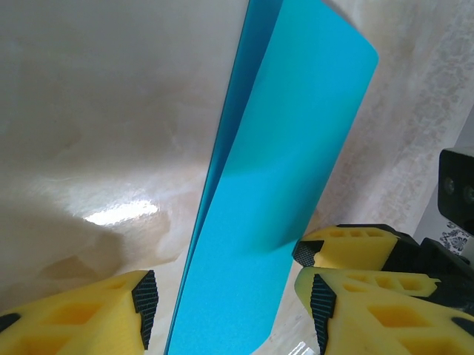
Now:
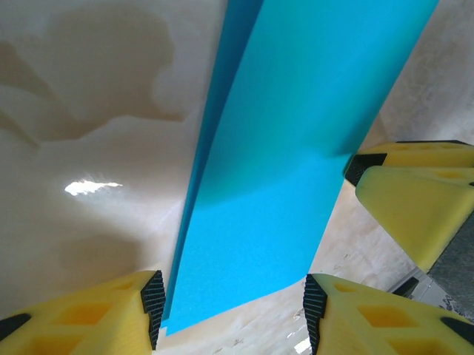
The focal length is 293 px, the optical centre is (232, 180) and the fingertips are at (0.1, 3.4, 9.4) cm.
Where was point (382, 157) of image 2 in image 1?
[320, 243]
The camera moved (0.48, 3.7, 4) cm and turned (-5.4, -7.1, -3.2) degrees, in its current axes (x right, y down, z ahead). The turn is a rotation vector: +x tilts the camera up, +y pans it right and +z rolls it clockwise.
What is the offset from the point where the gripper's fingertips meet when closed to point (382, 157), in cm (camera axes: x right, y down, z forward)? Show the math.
In image 1: (320, 243)
Lens distortion: small
With the camera's turn undone = (320, 243) rotated by (5.4, 7.1, 3.2) degrees = (356, 223)
Parallax in y = 223 − 157 = 66 px
Pixels from centre = 223 − 180 = 43 px
Depth = (focal length × move down − pixels from centre × move ahead) / parallax = (293 × 3.7 − 43 × 4) / 66 = (1084.1 − 172) / 66 = 912.1 / 66 = 13.8 cm
Right of the camera = (x − centre x) × depth / focal length = (382 − 232) × 13.8 / 293 = 7.1 cm
Down from the camera = (y − centre y) × depth / focal length = (157 − 180) × 13.8 / 293 = -1.1 cm
Offset = (right, down, depth) − fingertips = (7.1, -1.1, 13.8) − (0.1, 3.4, 9.4) = (7.0, -4.5, 4.4) cm
Is that point where the fingertips would close? no
